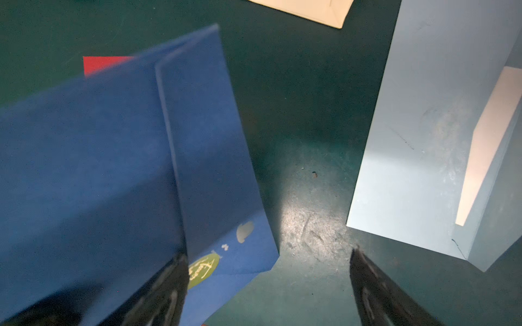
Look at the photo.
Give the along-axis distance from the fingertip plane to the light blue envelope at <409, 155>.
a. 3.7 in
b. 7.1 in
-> a
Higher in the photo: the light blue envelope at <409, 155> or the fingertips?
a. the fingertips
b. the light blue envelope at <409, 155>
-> b
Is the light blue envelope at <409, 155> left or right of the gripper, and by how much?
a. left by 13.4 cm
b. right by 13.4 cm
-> b
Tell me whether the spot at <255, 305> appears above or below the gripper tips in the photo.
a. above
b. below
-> b
